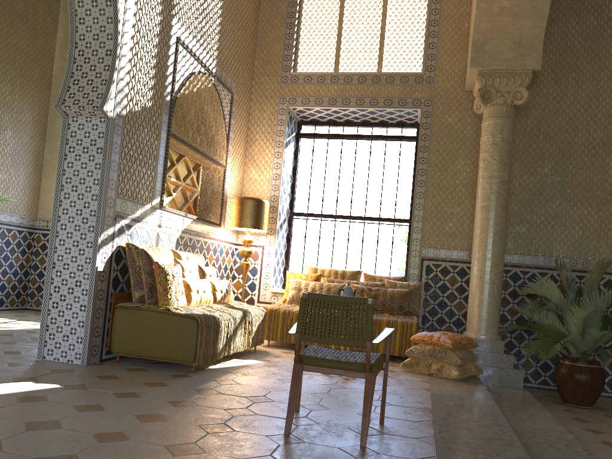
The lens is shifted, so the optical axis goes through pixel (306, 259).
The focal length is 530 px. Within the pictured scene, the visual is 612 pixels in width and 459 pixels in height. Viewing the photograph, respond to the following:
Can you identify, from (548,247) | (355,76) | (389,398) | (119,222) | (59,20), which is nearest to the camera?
(389,398)

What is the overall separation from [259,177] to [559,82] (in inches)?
246

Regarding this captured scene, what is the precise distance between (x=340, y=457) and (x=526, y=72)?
8.09 metres

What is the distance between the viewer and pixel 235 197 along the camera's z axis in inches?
411

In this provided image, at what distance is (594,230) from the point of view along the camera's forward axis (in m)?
9.96

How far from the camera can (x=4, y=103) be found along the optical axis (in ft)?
37.4

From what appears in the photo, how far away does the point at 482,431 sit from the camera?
512 cm

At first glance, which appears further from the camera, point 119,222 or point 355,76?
point 355,76

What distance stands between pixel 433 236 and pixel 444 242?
0.88ft

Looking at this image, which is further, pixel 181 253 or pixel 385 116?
pixel 385 116

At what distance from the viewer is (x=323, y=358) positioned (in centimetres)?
463

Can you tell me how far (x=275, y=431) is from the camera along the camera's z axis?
14.8 feet

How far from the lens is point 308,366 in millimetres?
4647

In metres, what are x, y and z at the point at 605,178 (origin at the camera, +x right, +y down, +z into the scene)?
(5.65, -1.51, 9.97)

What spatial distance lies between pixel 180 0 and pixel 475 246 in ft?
21.2

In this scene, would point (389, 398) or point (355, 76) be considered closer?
point (389, 398)

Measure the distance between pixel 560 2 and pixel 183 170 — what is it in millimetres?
7962

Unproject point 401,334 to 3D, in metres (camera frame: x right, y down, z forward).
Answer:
(1.68, 1.32, 9.30)

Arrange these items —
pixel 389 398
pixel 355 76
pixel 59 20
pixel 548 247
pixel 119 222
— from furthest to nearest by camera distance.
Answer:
pixel 59 20 > pixel 355 76 > pixel 548 247 > pixel 119 222 > pixel 389 398

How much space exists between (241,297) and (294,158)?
3467 mm

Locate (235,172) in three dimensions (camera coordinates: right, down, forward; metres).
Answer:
(-1.46, -1.80, 11.02)

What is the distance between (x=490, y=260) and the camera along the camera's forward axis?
31.0ft

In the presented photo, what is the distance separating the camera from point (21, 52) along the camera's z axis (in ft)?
38.5
